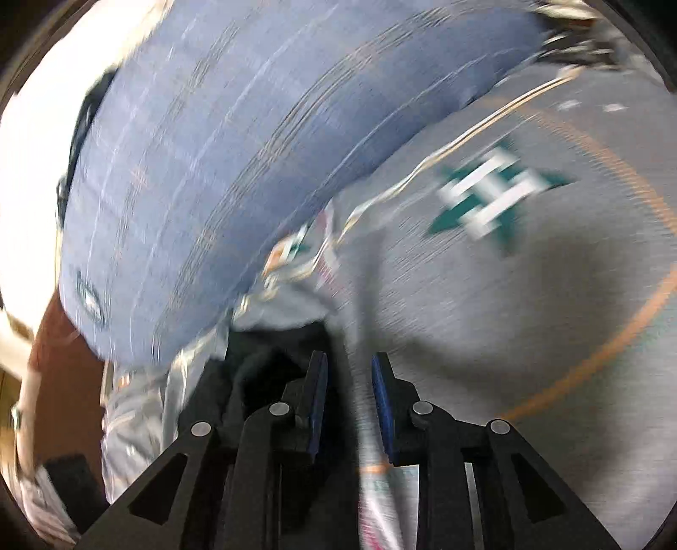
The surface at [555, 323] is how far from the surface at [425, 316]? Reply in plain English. In the real scene, the surface at [425, 316] and the surface at [555, 323] are separated by 2.8 inches, point to point.
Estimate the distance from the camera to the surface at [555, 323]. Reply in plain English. The estimated depth of the surface at [555, 323] from the camera is 3.5 inches.
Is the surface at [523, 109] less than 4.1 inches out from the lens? no
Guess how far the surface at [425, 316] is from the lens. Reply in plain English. From the viewpoint of this photo, the surface at [425, 316] is 5.5 inches away.
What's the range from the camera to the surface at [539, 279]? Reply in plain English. The depth of the surface at [539, 279] is 4.0 inches.
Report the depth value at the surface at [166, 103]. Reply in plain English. The camera's distance to the surface at [166, 103] comes out to 8.4 inches.
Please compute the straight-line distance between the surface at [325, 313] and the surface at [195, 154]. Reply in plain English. In the real scene, the surface at [325, 313] and the surface at [195, 154] are separated by 10.6 inches, point to point.
